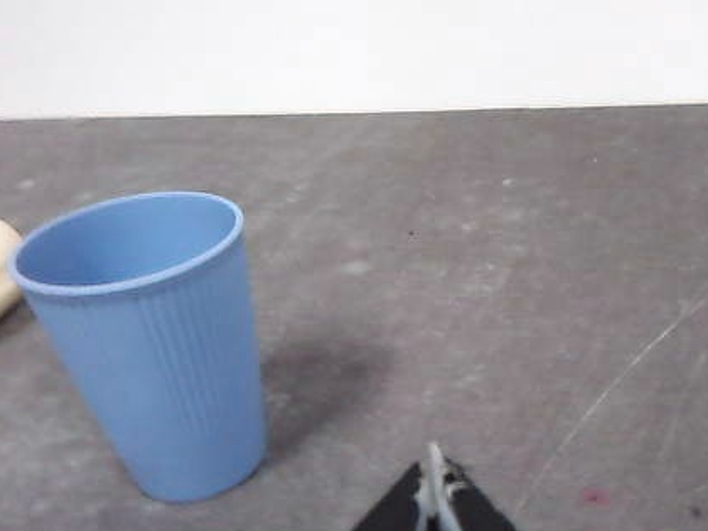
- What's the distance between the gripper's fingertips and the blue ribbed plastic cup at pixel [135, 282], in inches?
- 6.2 inches
